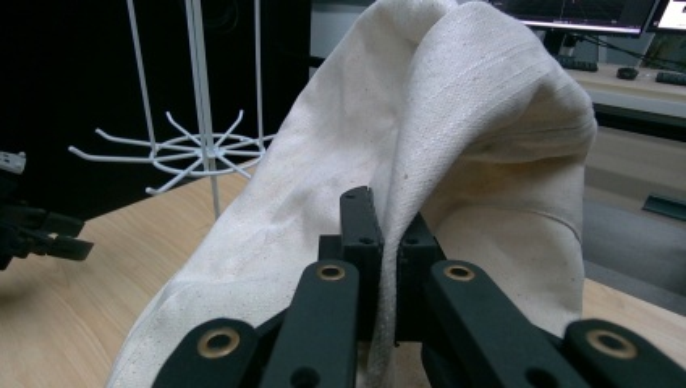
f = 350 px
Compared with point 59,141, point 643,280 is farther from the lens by 20.9 centimetres.
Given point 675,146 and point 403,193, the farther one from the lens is point 675,146.
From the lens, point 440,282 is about 6.8 centimetres away.
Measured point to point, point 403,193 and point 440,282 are 2.5 centimetres apart.
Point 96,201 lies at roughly 142.6 centimetres from the camera.
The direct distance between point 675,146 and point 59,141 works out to 207.6 centimetres.
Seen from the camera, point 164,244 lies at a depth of 51.8 centimetres.
